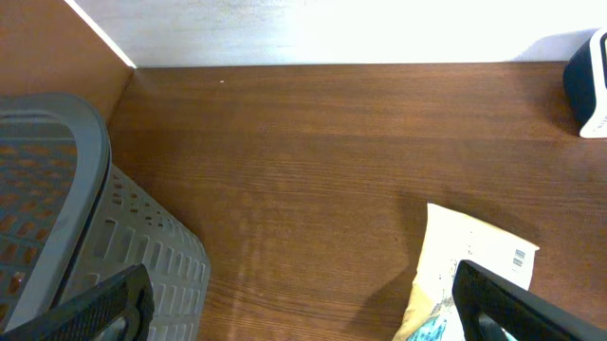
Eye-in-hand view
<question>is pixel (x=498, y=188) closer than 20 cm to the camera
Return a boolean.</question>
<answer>False</answer>
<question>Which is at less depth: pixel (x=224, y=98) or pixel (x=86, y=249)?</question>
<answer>Pixel (x=86, y=249).</answer>
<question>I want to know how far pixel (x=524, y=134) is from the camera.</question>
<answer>44.3 cm.</answer>
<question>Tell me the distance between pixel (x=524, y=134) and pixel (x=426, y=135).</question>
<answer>13.5 cm.</answer>
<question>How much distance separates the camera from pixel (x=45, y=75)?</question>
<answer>48.9 cm.</answer>
